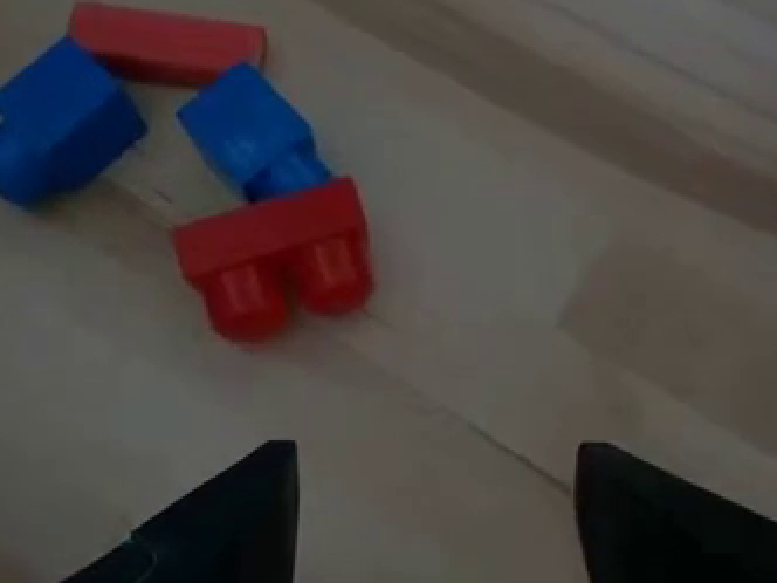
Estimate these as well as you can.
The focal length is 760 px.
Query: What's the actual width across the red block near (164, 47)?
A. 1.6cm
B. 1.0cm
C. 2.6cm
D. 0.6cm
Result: C
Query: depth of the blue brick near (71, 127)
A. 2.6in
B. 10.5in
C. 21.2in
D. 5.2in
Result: B
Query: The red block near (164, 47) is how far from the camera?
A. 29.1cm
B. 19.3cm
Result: A
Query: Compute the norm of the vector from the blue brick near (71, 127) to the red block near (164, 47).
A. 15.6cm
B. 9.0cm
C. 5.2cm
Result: C
